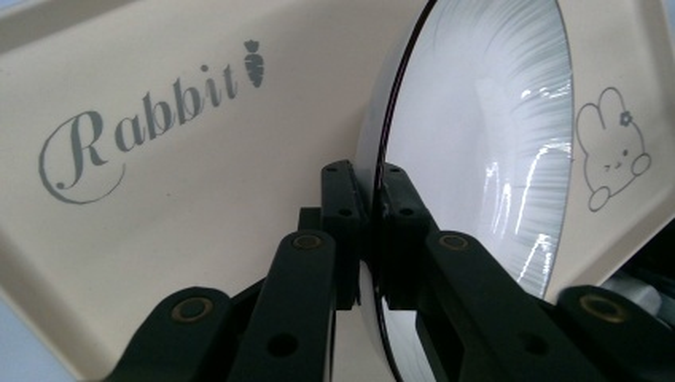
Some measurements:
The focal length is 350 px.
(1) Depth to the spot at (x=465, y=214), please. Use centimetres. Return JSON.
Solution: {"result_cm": 19}
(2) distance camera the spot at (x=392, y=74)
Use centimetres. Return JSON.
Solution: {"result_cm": 10}
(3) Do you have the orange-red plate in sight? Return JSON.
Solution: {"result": false}
